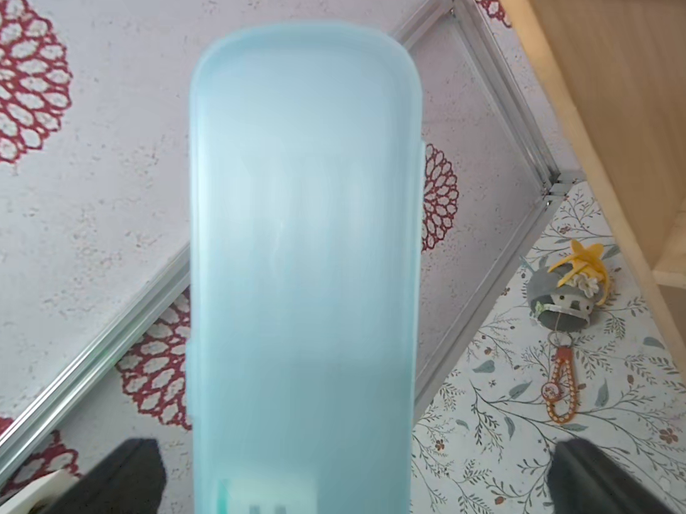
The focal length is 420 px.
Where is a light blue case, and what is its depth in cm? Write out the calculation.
Position in the image: (304, 97)
Edge pixels: (192, 315), (417, 318)
Span in pixels = sqrt((417 - 192)**2 + (318 - 315)**2) = 225 px
True span ~ 7.1 cm
Depth = focal length * true span / span in pixels = 420 * 7.1 / 225 = 13.3 cm
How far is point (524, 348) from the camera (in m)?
0.573
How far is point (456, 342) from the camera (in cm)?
68.1
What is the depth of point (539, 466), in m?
0.461
